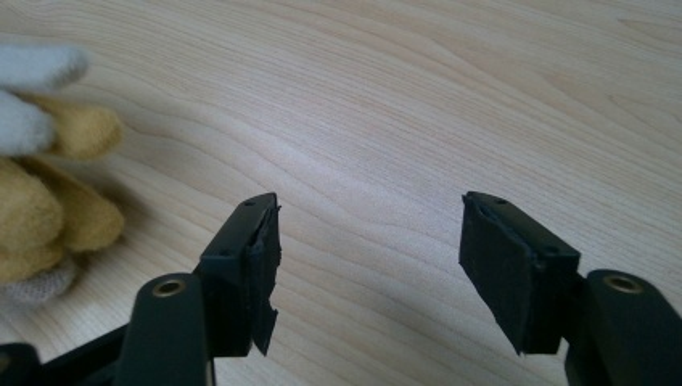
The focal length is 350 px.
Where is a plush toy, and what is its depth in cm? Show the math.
Pixel: (60, 221)
Endpoints: (61, 47), (61, 291)
Size in pixels = 291 - 47 = 244 px
Physical size ≈ 9.8 cm
Distance from the camera = focal length × physical size / size in pixels = 350 × 9.8 / 244 = 14.1 cm
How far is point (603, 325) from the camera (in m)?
0.06
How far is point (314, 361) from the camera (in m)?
0.13
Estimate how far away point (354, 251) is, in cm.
14.9
